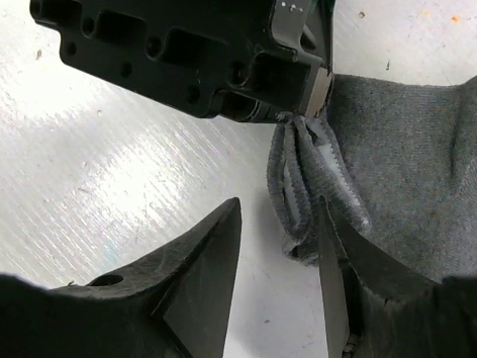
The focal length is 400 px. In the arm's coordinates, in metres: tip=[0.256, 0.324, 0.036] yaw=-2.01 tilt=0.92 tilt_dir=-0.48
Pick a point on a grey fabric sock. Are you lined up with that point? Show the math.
Grey fabric sock: pixel (471, 187)
Where the gripper would land if it went straight down: (278, 206)
Error right in the image ~ 0.085 m
Error up in the image ~ 0.008 m
Image right, in the arm's axes = (cos(yaw), sin(yaw)) = (cos(-2.01), sin(-2.01)) = (-0.425, -0.905)
Image up, in the arm's axes = (-sin(yaw), cos(yaw)) = (0.905, -0.425)
Move = error right * image right + error up * image up = 0.085 * (-0.425, -0.905) + 0.008 * (0.905, -0.425) = (-0.029, -0.080) m
Target = tip + move = (0.256, 0.324) + (-0.029, -0.080) = (0.227, 0.244) m
Length of the move = sqrt((-0.029)**2 + (-0.080)**2) = 0.085 m
Lined up (within 0.02 m)? 0.085 >= 0.02, so no
